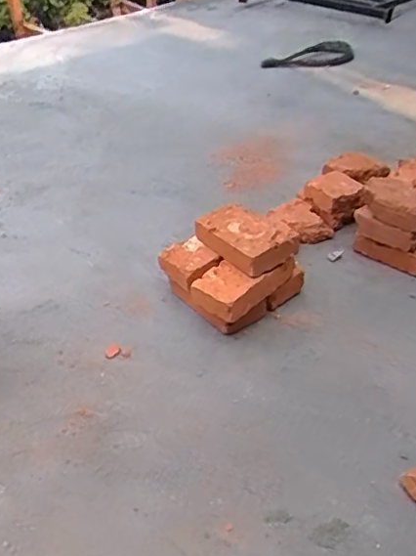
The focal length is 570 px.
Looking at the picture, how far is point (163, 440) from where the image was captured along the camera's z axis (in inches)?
35.89

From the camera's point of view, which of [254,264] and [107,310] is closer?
[254,264]

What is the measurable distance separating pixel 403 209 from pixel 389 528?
646mm

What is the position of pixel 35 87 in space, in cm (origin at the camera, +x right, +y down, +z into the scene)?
(-67.8, -74.9, 224.9)

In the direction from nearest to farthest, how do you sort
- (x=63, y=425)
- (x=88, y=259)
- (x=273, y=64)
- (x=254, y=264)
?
(x=63, y=425) → (x=254, y=264) → (x=88, y=259) → (x=273, y=64)

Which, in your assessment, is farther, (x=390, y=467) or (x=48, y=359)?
(x=48, y=359)

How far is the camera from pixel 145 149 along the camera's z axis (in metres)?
1.753

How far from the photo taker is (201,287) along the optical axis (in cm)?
107.9

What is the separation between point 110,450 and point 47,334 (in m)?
0.322

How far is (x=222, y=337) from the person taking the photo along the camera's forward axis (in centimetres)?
110.3

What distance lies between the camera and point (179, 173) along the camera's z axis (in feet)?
5.357

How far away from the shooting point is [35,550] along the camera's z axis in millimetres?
778

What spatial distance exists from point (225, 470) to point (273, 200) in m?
0.853

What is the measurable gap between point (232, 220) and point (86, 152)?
788mm

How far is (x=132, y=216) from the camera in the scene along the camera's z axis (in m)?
1.453

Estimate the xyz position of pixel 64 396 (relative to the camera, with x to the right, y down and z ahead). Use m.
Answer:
(-0.253, 0.209, 1.001)

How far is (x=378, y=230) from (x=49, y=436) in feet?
2.541

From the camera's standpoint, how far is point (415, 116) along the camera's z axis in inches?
77.57

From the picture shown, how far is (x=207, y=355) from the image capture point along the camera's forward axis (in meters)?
1.057

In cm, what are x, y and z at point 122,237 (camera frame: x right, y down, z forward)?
(-20.6, -9.6, 137.4)

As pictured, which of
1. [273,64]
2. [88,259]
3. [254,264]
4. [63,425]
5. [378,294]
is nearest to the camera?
[63,425]

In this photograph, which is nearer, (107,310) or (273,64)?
(107,310)

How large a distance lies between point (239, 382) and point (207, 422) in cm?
10.4
